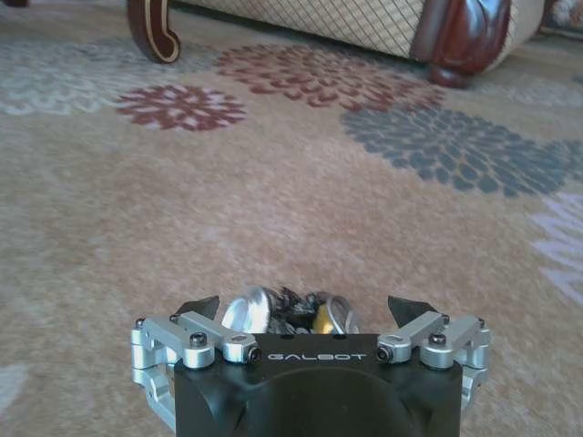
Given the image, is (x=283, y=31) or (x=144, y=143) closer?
(x=144, y=143)

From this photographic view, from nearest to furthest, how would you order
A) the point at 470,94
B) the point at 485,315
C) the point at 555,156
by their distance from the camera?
1. the point at 485,315
2. the point at 555,156
3. the point at 470,94

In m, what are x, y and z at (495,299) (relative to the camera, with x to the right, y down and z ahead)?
(0.185, 0.069, 0.314)

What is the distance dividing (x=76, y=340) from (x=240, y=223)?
0.174m

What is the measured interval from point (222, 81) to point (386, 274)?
0.543 meters

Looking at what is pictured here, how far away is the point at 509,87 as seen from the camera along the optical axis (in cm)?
94.2

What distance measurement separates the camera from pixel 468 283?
32.6 centimetres

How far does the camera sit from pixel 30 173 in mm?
386

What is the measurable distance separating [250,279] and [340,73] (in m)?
0.693

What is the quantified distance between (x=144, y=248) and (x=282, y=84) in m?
0.523

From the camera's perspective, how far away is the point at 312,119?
23.45 inches

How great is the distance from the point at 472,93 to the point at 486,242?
633 mm

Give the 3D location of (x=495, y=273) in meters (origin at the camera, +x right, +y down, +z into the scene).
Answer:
(0.201, 0.050, 0.340)

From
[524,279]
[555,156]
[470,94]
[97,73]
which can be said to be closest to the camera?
[524,279]

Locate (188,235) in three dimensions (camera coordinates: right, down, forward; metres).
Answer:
(-0.094, 0.013, 0.338)

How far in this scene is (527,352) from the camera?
27.3cm

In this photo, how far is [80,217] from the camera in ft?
1.116

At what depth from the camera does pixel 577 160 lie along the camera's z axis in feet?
1.922

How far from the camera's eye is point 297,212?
385 mm

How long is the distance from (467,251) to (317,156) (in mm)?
228

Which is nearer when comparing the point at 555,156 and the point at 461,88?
the point at 555,156

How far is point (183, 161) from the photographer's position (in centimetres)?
44.3
